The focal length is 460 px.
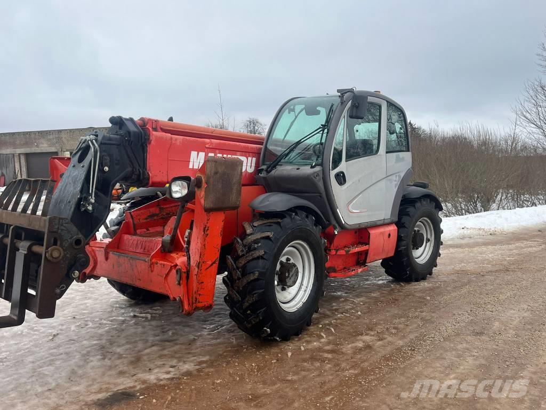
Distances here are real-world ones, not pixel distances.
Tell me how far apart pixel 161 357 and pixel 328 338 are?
1505mm

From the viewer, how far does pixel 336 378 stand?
3447 mm

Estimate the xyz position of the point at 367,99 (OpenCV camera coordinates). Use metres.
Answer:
(1.03, -1.15, 4.96)

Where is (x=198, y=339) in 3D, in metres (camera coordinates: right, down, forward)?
(-0.70, 1.25, 4.26)

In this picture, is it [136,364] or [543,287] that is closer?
[136,364]

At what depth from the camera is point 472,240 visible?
984cm

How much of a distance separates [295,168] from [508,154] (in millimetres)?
14761

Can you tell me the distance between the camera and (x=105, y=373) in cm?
358

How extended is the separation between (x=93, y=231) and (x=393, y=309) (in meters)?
3.30

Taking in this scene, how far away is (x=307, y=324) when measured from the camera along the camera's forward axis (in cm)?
438

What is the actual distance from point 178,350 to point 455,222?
9.55 metres

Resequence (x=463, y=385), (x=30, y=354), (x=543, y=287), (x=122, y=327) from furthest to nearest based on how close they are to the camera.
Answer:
(x=543, y=287) → (x=122, y=327) → (x=30, y=354) → (x=463, y=385)

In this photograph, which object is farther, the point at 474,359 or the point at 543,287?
the point at 543,287

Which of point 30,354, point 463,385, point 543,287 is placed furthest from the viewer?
point 543,287

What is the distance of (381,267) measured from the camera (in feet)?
24.0

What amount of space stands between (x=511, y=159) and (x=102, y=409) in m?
17.1

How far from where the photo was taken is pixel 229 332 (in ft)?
14.4

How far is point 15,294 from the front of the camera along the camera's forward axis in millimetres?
3301

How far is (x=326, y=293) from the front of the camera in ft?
18.8

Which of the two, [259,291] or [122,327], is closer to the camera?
[259,291]

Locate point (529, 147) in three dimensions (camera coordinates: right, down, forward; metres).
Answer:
(9.91, -2.24, 17.62)

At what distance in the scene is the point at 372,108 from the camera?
18.1 ft

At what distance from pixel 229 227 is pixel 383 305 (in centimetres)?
208
